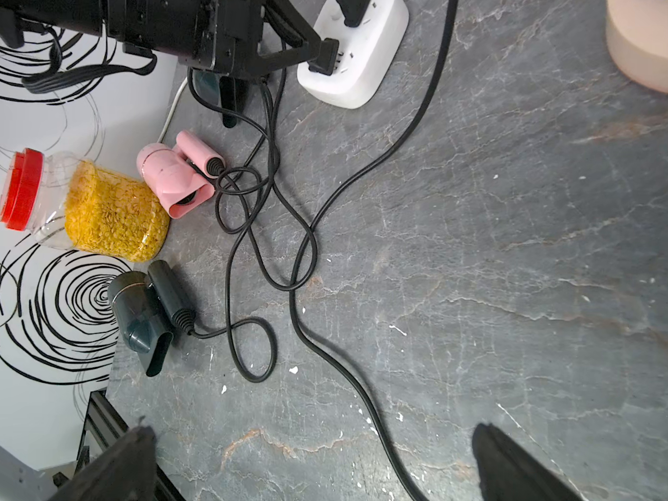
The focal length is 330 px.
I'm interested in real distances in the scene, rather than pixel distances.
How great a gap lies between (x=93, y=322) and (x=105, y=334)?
0.034 metres

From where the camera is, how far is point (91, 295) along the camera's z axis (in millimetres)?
625

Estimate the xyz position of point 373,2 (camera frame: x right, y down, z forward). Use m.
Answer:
(0.033, -0.202, 0.292)

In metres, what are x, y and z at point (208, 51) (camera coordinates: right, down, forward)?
(-0.083, -0.122, 0.212)

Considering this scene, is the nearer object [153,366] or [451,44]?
[451,44]

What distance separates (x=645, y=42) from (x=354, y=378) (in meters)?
0.252

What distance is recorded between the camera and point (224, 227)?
0.428 metres

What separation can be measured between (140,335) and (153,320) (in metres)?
0.024

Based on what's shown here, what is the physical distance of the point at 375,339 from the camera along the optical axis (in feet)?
0.869

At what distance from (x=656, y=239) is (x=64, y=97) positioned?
2.688 feet

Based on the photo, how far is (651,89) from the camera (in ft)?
0.626

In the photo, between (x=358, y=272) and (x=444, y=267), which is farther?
(x=358, y=272)

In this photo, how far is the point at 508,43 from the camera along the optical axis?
24.4 centimetres

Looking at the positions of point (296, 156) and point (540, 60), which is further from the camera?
point (296, 156)

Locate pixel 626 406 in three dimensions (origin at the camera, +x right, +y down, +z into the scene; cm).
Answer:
(14.7, 7.3, 17.2)

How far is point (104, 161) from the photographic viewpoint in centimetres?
63.1

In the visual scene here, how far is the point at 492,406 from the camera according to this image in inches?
8.13

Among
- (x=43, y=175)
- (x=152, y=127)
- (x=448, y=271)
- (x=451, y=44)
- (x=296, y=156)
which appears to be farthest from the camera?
(x=152, y=127)

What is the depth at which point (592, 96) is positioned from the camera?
0.679ft

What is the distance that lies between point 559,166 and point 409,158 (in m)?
0.104

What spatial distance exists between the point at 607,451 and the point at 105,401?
730mm

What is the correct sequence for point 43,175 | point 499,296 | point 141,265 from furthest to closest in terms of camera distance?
1. point 141,265
2. point 43,175
3. point 499,296

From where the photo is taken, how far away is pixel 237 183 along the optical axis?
43.3cm
